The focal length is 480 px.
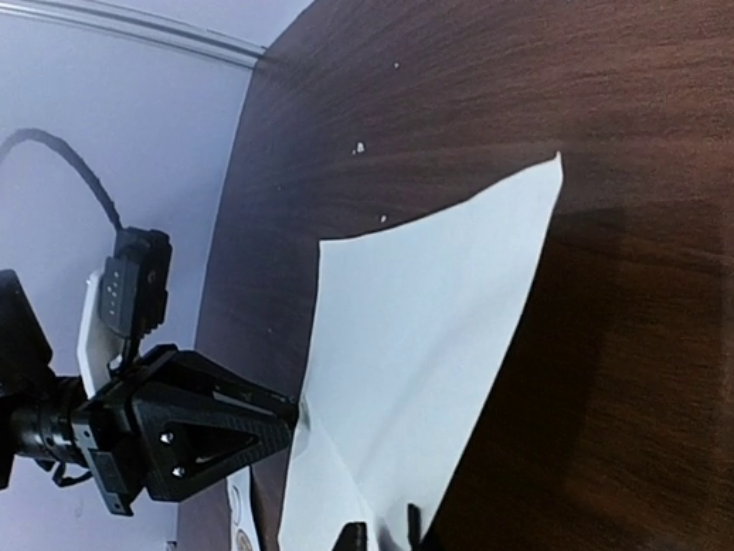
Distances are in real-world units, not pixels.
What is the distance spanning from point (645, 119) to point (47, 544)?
808mm

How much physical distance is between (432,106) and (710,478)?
0.562 ft

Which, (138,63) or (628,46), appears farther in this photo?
(138,63)

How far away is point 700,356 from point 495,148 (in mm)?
99

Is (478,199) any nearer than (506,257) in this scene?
No

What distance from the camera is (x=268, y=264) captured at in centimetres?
35.0

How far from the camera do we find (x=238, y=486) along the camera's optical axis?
1.072 feet

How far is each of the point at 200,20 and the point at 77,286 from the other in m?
0.369

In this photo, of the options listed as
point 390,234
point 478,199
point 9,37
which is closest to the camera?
point 478,199

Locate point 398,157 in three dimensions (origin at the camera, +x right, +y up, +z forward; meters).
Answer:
(0.014, 0.053, 0.214)

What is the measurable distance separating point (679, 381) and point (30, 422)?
316 millimetres

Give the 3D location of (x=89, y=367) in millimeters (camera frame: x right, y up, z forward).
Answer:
(-147, -48, 222)

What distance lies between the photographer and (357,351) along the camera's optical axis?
211mm

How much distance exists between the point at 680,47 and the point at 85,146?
0.623 metres

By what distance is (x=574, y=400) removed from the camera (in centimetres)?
11.4

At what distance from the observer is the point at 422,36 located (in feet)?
0.703

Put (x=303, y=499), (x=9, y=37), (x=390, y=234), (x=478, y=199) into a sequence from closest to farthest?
(x=478, y=199) → (x=390, y=234) → (x=303, y=499) → (x=9, y=37)

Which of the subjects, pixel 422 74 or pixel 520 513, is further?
pixel 422 74

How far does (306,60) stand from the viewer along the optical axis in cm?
36.9

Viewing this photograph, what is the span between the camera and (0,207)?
1.569 feet

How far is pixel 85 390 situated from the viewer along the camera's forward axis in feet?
0.779

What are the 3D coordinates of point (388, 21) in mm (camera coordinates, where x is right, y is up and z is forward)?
(12, 145, 250)

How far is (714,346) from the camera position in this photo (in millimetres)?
84
